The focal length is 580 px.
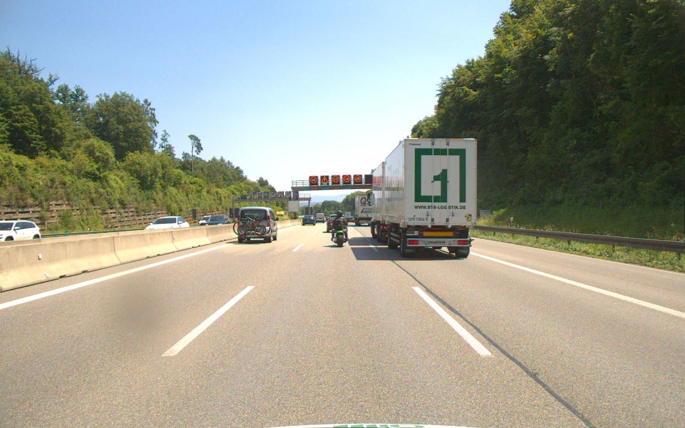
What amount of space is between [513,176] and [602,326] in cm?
5217

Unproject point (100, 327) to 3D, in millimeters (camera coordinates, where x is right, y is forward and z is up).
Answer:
(-3333, 7765, -1505)

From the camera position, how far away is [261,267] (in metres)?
16.4

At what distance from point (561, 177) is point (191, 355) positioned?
141 feet

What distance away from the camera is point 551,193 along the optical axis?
42841 millimetres

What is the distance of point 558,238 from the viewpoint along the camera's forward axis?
88.5ft

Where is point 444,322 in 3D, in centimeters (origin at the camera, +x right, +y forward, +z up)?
(137, 823, -153)

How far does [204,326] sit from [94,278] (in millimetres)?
7165

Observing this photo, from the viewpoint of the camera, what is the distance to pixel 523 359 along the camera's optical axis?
615 centimetres

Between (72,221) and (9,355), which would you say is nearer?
(9,355)

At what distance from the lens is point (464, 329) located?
773 centimetres

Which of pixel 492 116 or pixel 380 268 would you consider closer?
pixel 380 268

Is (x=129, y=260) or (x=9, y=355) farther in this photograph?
(x=129, y=260)

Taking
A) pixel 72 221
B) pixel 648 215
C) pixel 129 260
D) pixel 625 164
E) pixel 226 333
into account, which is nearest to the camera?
pixel 226 333

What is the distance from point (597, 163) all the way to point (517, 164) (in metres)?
21.5

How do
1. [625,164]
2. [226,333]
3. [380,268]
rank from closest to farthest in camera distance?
[226,333], [380,268], [625,164]

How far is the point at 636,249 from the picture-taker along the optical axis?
1856 cm

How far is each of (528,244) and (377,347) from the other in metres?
23.4

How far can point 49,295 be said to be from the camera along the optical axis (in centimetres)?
1079

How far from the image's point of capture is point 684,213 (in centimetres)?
2240

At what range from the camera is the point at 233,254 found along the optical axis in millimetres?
22044

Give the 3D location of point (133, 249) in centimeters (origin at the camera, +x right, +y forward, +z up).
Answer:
(-683, 1837, -118)

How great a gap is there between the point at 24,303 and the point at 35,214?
53050mm
